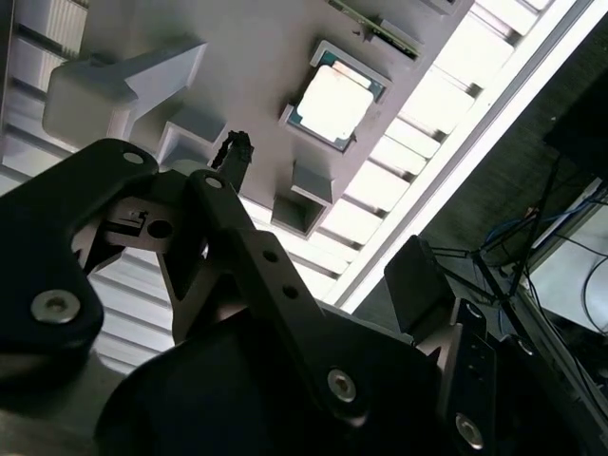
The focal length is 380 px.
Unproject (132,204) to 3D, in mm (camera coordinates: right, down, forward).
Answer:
(-43, -5, 95)

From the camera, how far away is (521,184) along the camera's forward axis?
123.4 cm

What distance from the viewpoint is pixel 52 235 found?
70 millimetres

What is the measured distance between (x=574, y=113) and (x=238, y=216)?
1.315 m

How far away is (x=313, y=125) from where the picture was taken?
0.269 m

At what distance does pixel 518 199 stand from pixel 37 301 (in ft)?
4.701

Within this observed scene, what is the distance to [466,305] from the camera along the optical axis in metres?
0.122

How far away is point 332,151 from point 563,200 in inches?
50.04

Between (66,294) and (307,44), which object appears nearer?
(66,294)

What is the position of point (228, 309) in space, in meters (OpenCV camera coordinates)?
(-0.019, 0.021, 0.095)

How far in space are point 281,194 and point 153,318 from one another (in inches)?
8.29

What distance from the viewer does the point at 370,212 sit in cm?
33.2

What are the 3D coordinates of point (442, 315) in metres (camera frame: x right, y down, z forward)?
(0.046, 0.030, 0.123)

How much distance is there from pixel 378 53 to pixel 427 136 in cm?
7.6

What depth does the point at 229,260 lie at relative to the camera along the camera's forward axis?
0.296 ft

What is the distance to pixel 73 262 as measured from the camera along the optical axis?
6.7cm

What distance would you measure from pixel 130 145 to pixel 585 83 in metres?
1.331

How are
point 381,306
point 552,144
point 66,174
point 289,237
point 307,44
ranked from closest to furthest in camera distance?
point 66,174, point 307,44, point 289,237, point 552,144, point 381,306

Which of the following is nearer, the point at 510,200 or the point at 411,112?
the point at 411,112

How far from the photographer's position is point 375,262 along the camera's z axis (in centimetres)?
35.9

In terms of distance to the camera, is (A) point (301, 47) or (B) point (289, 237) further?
(B) point (289, 237)

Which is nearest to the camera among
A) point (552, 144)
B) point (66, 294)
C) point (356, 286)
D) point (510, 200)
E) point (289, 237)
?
point (66, 294)

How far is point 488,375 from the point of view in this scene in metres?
0.087
